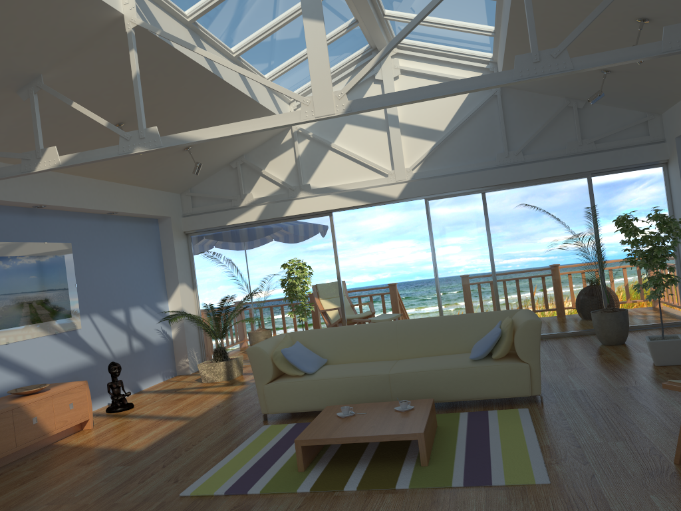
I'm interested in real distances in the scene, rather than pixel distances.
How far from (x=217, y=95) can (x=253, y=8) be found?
1002 millimetres

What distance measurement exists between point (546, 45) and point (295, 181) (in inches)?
147

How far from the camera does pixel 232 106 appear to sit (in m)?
6.67

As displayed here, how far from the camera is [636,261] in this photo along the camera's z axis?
17.8 ft

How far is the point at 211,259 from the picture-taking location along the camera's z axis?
8526mm

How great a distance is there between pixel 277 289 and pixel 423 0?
4.18 meters

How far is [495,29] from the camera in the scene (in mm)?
6474

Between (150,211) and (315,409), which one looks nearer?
(315,409)

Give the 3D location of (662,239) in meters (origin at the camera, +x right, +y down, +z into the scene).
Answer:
(2.79, -0.14, 5.12)

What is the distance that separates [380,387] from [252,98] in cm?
372

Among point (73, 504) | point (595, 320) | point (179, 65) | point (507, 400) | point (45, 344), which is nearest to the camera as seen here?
point (73, 504)

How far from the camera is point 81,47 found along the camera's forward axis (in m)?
4.40

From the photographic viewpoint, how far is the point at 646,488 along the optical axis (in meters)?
2.83

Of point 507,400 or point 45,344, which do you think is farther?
point 45,344

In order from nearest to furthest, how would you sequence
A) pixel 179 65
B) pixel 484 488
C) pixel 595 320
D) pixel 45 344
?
pixel 484 488, pixel 179 65, pixel 45 344, pixel 595 320

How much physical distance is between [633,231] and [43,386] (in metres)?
5.42

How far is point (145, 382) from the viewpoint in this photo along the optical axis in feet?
24.5

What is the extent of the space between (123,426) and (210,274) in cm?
331

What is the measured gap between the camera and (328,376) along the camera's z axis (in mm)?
4882

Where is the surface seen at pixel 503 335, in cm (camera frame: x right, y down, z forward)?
(128, 62, 462)

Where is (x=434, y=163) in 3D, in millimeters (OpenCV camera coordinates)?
(1237, -1211, 7754)

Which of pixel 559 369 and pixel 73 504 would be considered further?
pixel 559 369

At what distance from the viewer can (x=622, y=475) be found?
3009mm
